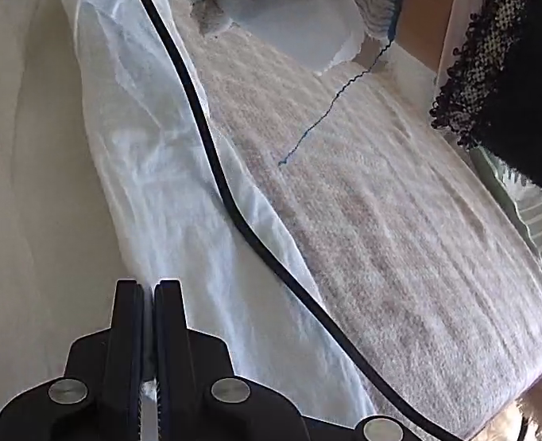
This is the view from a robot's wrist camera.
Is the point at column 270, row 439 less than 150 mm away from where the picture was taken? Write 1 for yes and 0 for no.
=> 1
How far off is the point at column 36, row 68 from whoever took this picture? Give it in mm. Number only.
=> 192
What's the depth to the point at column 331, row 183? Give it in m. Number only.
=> 0.377
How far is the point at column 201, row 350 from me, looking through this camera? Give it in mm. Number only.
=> 91
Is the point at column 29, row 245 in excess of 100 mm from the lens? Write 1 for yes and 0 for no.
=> 1
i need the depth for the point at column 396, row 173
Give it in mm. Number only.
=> 509
